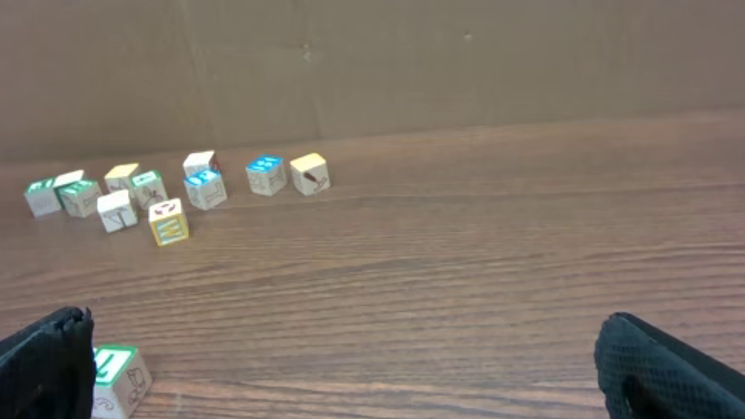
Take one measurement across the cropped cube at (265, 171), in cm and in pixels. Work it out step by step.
True size ≈ 4.2 cm
Edges: (261, 156), (272, 193)
Size in the image = √((272 - 261)² + (193 - 156)²) = 39 px
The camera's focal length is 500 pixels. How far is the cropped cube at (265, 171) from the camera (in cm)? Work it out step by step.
Depth = focal length × true size / size in the image = 500 × 4.2 / 39 = 53.8 cm
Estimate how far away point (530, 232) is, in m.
0.41
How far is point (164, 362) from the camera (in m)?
0.34
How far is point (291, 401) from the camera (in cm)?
29.9
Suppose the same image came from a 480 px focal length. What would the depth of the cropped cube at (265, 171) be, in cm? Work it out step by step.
Depth = focal length × true size / size in the image = 480 × 4.2 / 39 = 51.7 cm
